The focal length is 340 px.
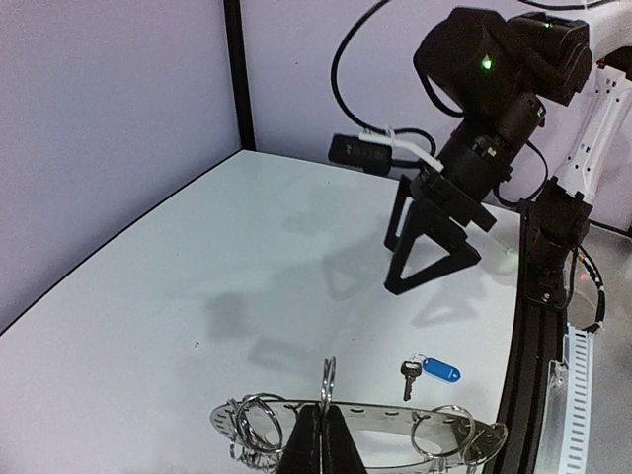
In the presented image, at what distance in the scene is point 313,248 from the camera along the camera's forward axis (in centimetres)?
54.5

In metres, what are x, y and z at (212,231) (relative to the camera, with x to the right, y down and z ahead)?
(-0.177, -0.012, 0.597)

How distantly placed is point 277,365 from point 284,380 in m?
0.022

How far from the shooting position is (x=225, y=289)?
1.583 feet

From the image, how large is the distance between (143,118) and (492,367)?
29.16 inches

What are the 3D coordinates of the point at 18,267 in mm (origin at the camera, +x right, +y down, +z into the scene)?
(-520, 52, 445)

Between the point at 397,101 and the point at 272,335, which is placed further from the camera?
the point at 397,101

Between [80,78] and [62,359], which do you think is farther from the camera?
[80,78]

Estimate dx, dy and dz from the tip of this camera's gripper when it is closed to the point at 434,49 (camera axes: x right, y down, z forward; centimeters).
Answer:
(8.2, -18.2, 10.4)

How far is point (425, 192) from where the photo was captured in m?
0.237

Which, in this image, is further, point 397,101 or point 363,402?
point 397,101

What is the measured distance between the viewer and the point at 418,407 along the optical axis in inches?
12.75

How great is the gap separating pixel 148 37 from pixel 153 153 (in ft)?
0.828

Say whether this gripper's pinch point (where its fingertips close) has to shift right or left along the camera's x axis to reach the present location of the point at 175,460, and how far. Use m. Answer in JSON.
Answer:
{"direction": "left", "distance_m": 0.144}

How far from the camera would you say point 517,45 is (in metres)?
0.188

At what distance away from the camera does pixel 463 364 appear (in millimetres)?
359

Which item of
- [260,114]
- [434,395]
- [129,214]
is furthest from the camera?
[260,114]

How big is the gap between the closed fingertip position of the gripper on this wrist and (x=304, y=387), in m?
0.287

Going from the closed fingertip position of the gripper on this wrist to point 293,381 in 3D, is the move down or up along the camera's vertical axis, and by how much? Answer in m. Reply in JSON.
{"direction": "down", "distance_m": 0.109}

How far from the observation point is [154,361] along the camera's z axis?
1.255 feet

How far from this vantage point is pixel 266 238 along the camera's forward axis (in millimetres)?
572

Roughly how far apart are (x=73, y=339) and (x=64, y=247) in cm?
21.4

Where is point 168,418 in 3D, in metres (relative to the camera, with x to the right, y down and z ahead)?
(-0.160, 0.203, 0.322)

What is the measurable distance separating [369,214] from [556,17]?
0.456 metres

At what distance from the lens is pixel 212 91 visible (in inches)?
29.84

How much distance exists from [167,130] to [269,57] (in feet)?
0.999

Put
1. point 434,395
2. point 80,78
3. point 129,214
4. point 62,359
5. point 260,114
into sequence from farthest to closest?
point 260,114
point 129,214
point 80,78
point 62,359
point 434,395
